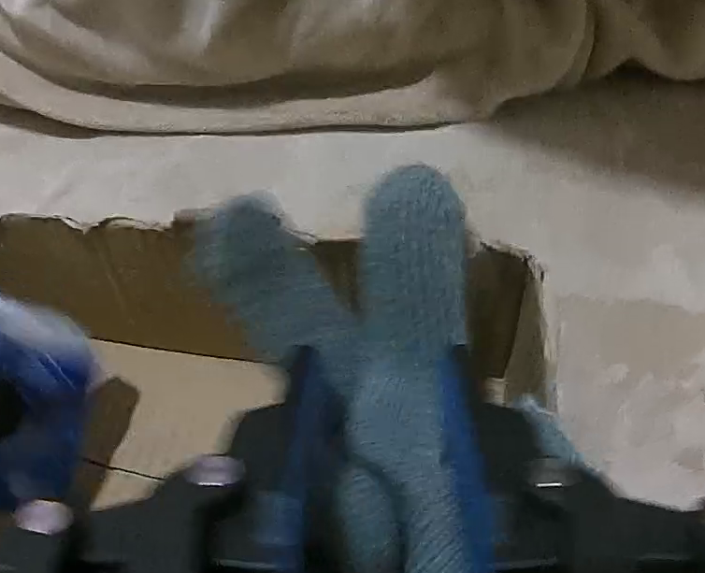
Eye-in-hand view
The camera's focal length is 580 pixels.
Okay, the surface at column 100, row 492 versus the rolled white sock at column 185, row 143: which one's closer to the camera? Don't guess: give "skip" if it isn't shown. skip
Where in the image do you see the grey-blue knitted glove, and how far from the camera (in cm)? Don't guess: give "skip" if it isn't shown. column 400, row 349, 13 centimeters
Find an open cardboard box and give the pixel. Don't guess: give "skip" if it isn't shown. column 166, row 311
